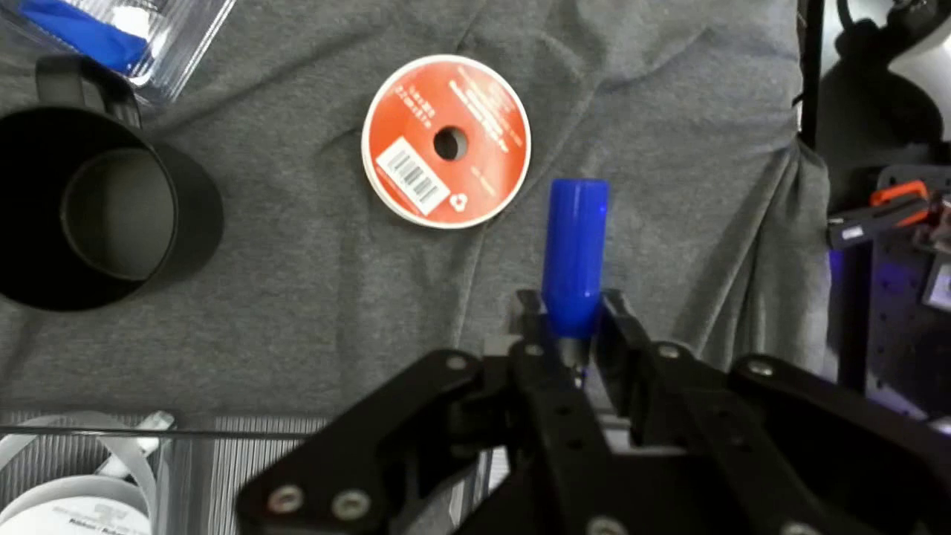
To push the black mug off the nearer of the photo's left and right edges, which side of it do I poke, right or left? right
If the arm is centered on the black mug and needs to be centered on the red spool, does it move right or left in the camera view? right
